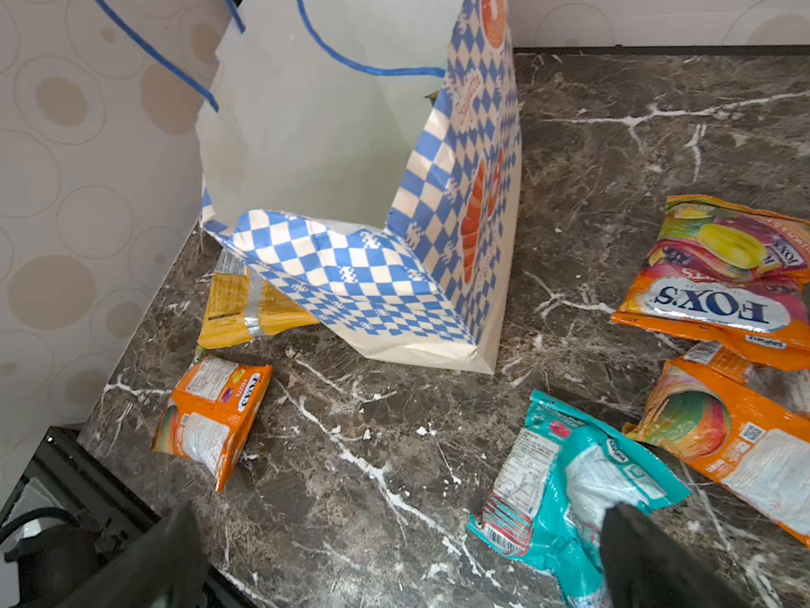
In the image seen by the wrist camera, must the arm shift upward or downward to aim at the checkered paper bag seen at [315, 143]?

up

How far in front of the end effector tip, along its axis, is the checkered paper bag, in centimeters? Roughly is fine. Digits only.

33

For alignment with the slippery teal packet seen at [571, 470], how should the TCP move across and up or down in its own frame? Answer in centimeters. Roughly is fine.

right by 14, down by 19

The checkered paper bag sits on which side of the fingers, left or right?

left

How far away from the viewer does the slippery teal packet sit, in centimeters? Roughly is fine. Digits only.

34

